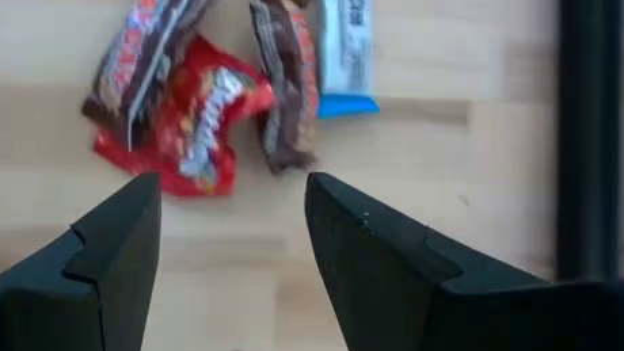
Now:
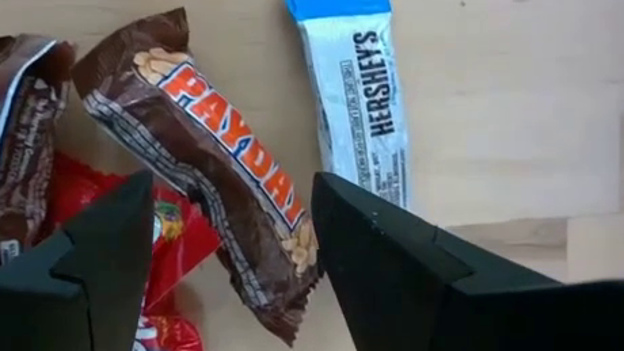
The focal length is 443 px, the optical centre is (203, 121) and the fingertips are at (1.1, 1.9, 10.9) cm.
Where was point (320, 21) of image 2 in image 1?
out of view
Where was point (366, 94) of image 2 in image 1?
[350, 0]
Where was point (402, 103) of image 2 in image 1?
[370, 12]
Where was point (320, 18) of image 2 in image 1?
out of view
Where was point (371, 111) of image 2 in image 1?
[351, 12]
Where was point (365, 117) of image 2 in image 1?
[348, 14]
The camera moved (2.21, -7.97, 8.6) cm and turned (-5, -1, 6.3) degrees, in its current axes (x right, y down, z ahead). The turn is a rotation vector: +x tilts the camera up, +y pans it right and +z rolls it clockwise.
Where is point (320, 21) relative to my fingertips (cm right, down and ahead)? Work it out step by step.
Match in image 1: out of view, so can't triangulate
Depth ≈ 12.9 cm
Right of the camera = (x − centre x) × depth ÷ focal length = (320 − 203) × 12.9 ÷ 443 = 3.4 cm
Down from the camera = (y − centre y) × depth ÷ focal length = (21 − 121) × 12.9 ÷ 443 = -2.9 cm
From the fingertips = (right, down, depth) − fingertips = (3.4, -2.9, 12.9) − (1.1, 1.9, 10.9) = (2.3, -4.8, 2.0) cm
Would closing now pinch that exact spot? no
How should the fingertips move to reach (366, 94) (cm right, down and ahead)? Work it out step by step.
Match in image 1: (350, 0)
Lens distortion: small
With the camera's turn undone = (350, 0) rotated by (5, 1, -6.3) degrees = (346, -60)
Parallax in y = -60 − 94 = -154 px
Pixels from centre = -60 − 121 = -181 px
Depth = (focal length × move down − pixels from centre × move ahead) ÷ parallax = (443 × (-7.97) − (-181) × 8.6) ÷ (-154) = (-3530.71 − (-1556.6)) ÷ (-154) = -1974.11 ÷ (-154) = 12.8 cm
Right of the camera = (x − centre x) × depth ÷ focal length = (366 − 203) × 12.8 ÷ 443 = 4.7 cm
Down from the camera = (y − centre y) × depth ÷ focal length = (94 − 121) × 12.8 ÷ 443 = -0.8 cm
From the fingertips = (right, down, depth) − fingertips = (4.7, -0.8, 12.8) − (1.1, 1.9, 10.9) = (3.6, -2.7, 1.9) cm
Would closing now pinch that exact spot? no
